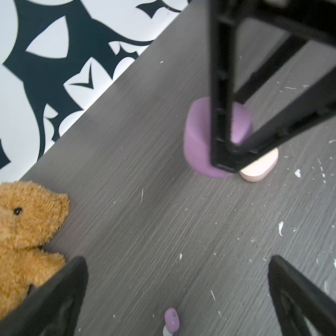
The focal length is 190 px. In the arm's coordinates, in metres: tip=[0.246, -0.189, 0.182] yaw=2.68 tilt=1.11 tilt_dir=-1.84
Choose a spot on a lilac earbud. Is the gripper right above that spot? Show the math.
Lilac earbud: at (172, 318)
Going straight down, the gripper lands at: (226, 285)
Error right in the image ≈ -0.066 m
Error up in the image ≈ -0.029 m
Image right, in the arm's axes = (cos(yaw), sin(yaw)) = (cos(2.68), sin(2.68)) = (-0.895, 0.445)
Image up, in the arm's axes = (-sin(yaw), cos(yaw)) = (-0.445, -0.895)
Move = error right × image right + error up × image up = -0.066 × (-0.895, 0.445) + (-0.029) × (-0.445, -0.895) = (0.072, -0.003) m
New position = tip + move = (0.246, -0.189) + (0.072, -0.003) = (0.318, -0.192) m
Length of the move = √(0.072² + (-0.003)²) = 0.072 m
Lined up (within 0.02 m)? 0.072 ≥ 0.02, so no
